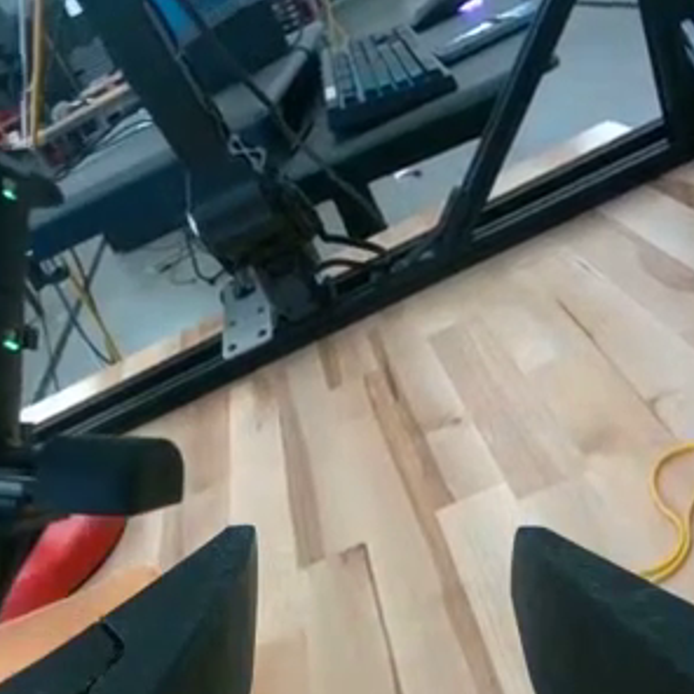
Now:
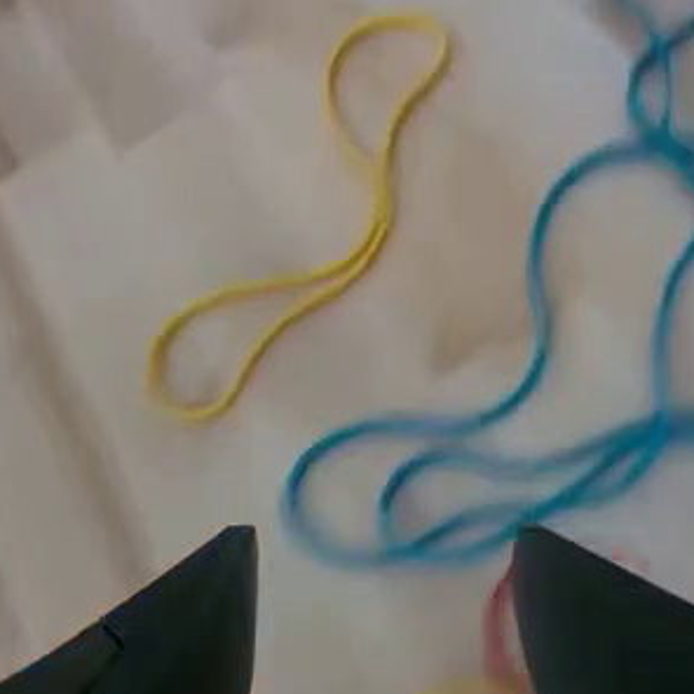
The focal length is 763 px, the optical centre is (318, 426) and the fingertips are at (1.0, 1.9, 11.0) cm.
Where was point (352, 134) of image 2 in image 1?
[667, 502]
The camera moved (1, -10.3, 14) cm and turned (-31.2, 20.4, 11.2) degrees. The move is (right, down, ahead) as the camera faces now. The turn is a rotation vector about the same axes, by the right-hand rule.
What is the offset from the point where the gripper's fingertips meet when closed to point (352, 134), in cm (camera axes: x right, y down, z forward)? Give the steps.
Match in image 1: (667, 502)
Lens distortion: small
Corrected for the turn = (667, 502) rotated by (31.2, -20.4, -11.2) degrees = (357, 26)
Disparity in y = 26 - 134 = -108 px
Pixels from centre = 26 - 426 = -400 px
Depth = (focal length · move down - pixels from centre · move ahead) / disparity = (763 · (-10.3) - (-400) · 14) / (-108) = (-7858.9 - (-5600)) / (-108) = -2258.9 / (-108) = 20.9 cm
Right of the camera = (x - centre x) · depth / focal length = (352 - 318) · 20.9 / 763 = 0.9 cm
Down from the camera = (y - centre y) · depth / focal length = (134 - 426) · 20.9 / 763 = -8.0 cm
Offset = (right, down, depth) - fingertips = (0.9, -8.0, 20.9) - (1.0, 1.9, 11.0) = (-0.1, -9.9, 9.9) cm
Is that point where the fingertips would close? no
